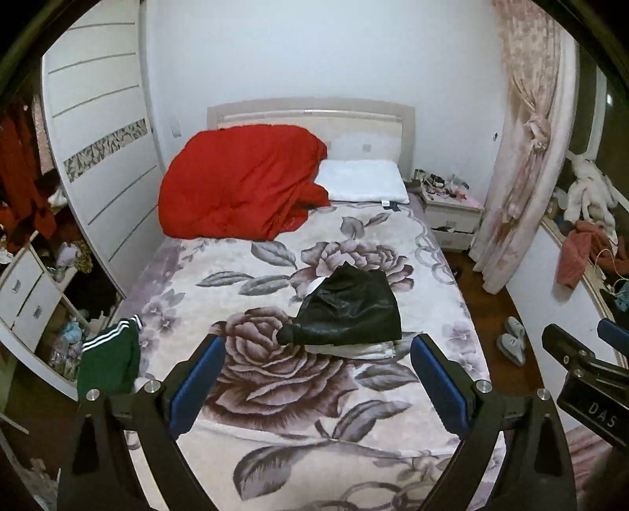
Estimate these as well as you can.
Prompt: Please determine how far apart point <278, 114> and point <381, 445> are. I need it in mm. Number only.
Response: 1826

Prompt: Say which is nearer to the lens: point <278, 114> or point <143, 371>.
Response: point <143, 371>

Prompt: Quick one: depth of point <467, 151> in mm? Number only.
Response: 1519

